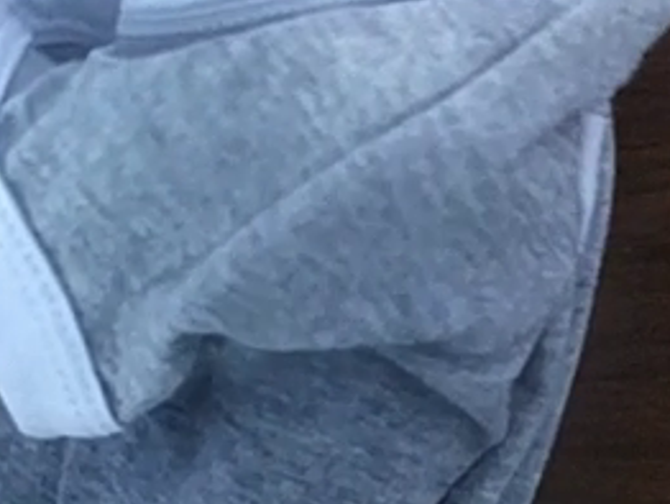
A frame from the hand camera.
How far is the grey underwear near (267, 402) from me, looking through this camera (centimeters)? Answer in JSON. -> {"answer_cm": 12.0}
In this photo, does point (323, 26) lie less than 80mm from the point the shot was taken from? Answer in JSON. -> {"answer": false}
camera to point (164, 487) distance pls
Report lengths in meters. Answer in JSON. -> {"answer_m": 0.126}
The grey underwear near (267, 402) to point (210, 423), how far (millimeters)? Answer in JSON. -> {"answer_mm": 10}
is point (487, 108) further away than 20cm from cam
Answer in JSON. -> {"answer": false}
